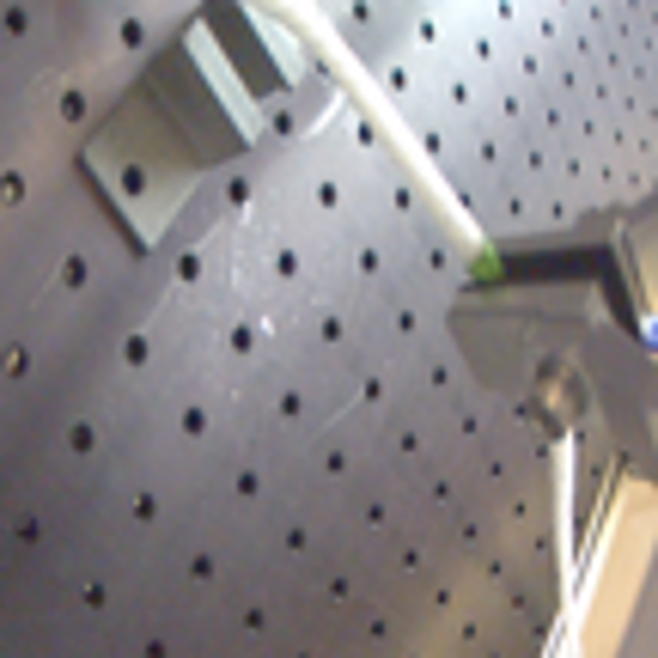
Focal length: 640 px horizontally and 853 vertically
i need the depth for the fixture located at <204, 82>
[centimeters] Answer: 16.2 centimetres
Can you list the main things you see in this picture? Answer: I can see a perforated grey panel, a bent grey bracket, a dark grey blocky part, and white cables or tubes.
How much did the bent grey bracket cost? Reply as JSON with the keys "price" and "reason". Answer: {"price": null, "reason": "The photo does not show what the bracket cost."}
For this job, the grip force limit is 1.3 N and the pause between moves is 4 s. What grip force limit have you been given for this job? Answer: 1.3 N
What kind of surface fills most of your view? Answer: It is a grey metallic-looking panel with a regular pattern of dark holes.
